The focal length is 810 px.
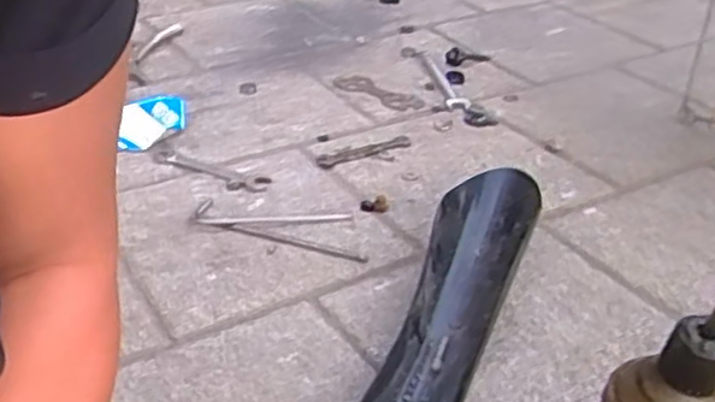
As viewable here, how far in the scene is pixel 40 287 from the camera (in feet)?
1.060

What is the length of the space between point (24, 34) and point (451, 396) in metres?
0.418

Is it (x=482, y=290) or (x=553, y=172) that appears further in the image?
(x=553, y=172)

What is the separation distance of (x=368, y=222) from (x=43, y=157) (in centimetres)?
49.6

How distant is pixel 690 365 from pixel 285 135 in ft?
2.059

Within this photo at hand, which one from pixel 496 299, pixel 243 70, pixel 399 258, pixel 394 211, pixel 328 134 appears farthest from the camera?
pixel 243 70

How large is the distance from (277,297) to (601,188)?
0.386m

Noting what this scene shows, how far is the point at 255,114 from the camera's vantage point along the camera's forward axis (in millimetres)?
987

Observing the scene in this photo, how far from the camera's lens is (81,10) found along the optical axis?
11.22 inches

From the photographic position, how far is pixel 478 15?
130.1 centimetres

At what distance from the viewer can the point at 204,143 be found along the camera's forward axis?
2.997 ft

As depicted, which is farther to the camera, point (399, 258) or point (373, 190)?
point (373, 190)

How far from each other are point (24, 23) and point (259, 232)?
1.643ft

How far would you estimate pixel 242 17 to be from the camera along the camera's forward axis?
4.123 ft

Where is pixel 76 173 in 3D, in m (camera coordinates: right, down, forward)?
(-0.114, -0.011, 0.322)

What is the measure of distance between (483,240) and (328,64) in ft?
1.623

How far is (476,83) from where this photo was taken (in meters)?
1.088

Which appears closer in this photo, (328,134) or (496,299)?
(496,299)

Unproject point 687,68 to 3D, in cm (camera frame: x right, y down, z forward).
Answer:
(42.1, -17.0, 108.3)

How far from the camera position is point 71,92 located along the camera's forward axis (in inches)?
11.78

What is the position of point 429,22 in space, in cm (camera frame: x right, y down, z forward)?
(10.6, -26.9, 123.9)

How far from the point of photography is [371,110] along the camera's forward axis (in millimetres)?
1004

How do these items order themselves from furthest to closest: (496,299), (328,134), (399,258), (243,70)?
1. (243,70)
2. (328,134)
3. (399,258)
4. (496,299)
